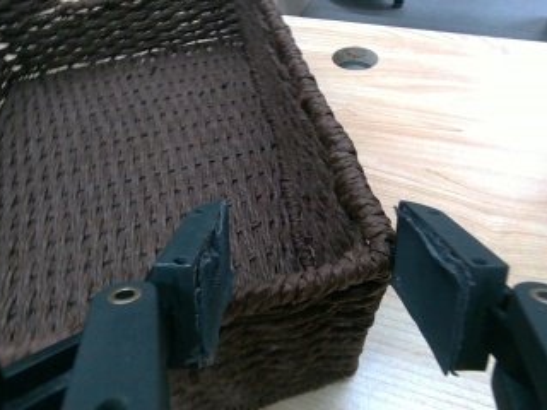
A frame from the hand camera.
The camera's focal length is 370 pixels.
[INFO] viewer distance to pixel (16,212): 28.0 cm.
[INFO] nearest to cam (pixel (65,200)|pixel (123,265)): Pixel (123,265).
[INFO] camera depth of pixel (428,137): 31.6 cm.
